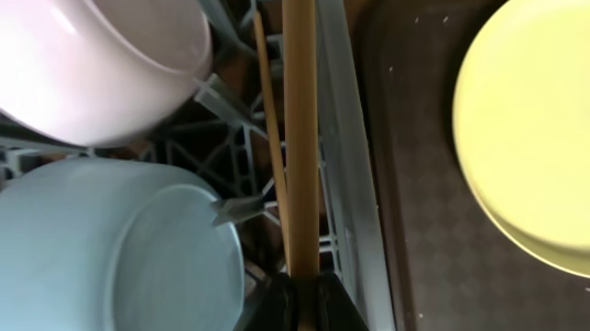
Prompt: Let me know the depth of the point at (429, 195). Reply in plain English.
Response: In this image, the depth of the point at (429, 195) is roughly 22.6 cm.

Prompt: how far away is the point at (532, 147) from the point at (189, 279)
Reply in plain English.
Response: As the crow flies, the point at (189, 279) to the point at (532, 147) is 21.6 cm.

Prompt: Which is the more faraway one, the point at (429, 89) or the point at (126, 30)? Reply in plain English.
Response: Of the point at (429, 89) and the point at (126, 30), the camera is farther from the point at (429, 89).

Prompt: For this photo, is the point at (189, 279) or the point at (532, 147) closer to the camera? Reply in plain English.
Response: Checking the point at (189, 279) against the point at (532, 147), the one with less depth is the point at (189, 279).

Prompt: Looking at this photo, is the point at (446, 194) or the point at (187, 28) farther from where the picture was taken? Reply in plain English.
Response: Seen from the camera, of the point at (446, 194) and the point at (187, 28) the further one is the point at (446, 194).

